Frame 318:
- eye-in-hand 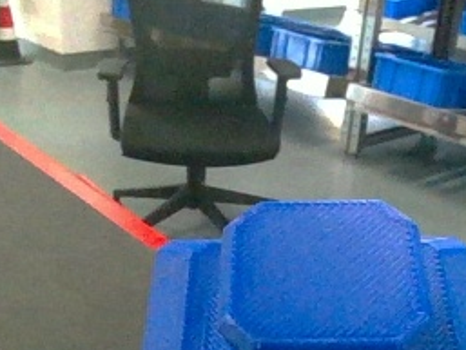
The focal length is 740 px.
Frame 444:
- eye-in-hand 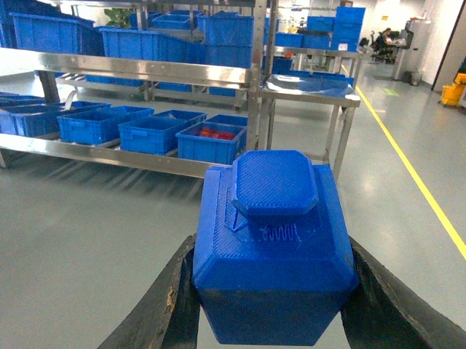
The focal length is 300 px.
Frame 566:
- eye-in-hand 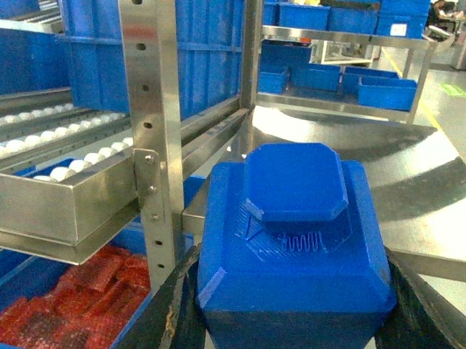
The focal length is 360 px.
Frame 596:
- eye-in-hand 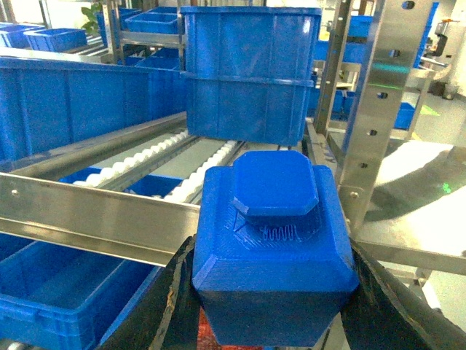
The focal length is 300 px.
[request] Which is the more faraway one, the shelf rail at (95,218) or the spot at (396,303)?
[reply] The shelf rail at (95,218).
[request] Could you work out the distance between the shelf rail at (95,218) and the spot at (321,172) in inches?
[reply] 15.1 inches.
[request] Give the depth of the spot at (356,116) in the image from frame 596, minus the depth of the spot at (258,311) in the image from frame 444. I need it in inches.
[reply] 11.9 inches.
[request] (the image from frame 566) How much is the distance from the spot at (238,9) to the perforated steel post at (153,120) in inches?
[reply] 29.5 inches.
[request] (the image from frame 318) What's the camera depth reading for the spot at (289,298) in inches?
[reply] 2.8 inches.
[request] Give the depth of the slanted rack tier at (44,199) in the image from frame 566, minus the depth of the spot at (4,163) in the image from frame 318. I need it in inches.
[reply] -21.7 inches.
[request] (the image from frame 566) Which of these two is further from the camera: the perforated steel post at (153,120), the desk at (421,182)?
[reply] The desk.
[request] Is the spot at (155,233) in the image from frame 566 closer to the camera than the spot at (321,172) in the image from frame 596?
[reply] No.
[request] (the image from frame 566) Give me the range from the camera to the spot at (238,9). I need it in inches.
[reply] 42.0 inches.
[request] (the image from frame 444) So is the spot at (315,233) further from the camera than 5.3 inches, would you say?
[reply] No.
